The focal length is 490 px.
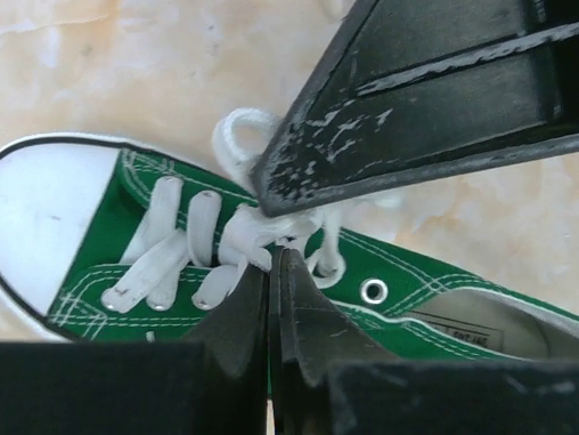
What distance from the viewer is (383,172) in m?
0.12

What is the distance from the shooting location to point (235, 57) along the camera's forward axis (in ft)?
0.85

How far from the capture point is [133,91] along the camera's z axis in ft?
0.81

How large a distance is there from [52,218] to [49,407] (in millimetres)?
173

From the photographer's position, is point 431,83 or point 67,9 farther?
point 67,9

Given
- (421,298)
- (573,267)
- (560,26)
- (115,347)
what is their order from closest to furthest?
(115,347), (560,26), (421,298), (573,267)

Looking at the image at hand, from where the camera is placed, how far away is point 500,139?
0.11 m

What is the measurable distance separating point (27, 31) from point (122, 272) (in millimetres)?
155

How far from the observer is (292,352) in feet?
0.26

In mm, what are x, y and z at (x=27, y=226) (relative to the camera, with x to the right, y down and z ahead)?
(-100, 3, 185)

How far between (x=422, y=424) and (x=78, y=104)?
0.25 metres

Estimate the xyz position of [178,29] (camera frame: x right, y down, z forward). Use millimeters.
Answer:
(-60, -101, 260)

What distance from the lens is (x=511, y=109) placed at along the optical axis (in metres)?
0.11

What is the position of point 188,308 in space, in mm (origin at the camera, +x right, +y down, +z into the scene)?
(-37, 33, 178)

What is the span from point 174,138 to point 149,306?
97 millimetres

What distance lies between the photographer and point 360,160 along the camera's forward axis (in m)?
0.12

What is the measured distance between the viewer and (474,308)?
0.18m

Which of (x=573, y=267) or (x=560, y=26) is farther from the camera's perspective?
(x=573, y=267)

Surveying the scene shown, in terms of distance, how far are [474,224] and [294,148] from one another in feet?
0.54

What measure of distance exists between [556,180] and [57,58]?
0.27 meters

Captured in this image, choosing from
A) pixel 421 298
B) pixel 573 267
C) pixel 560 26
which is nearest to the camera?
pixel 560 26

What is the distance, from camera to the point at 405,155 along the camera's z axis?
0.12 metres

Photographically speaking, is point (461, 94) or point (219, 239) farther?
point (219, 239)
